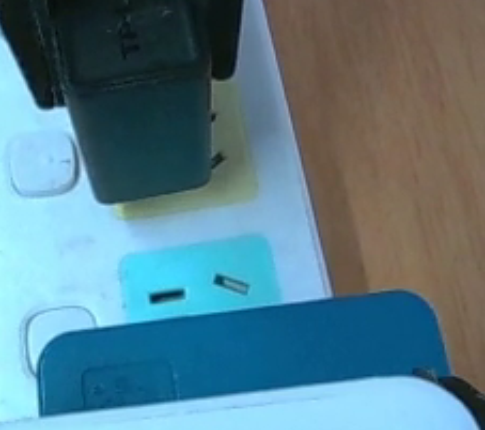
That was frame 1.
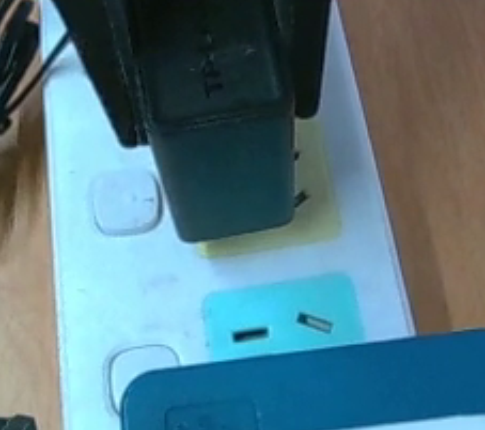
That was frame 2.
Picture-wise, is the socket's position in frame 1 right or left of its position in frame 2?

Left.

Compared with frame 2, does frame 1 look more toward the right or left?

Right.

